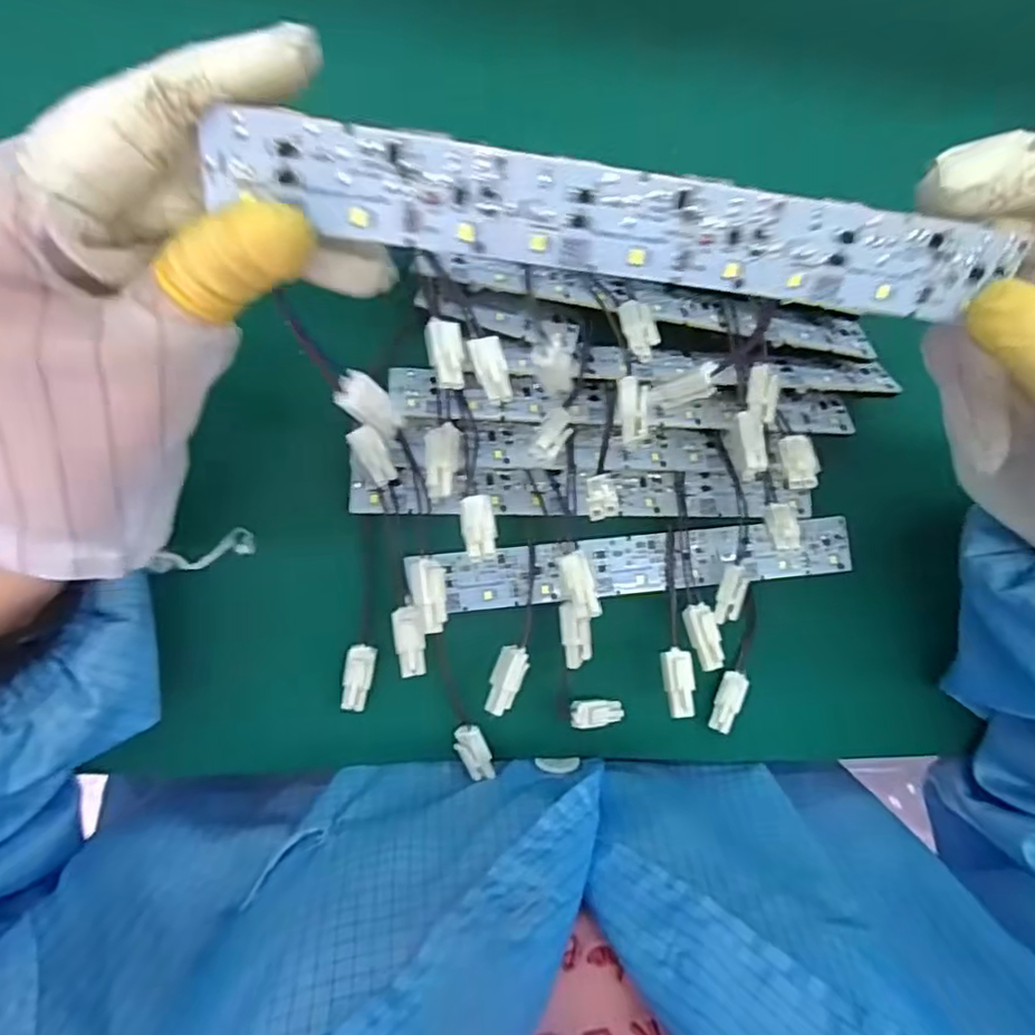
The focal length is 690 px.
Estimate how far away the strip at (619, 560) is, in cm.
29.6
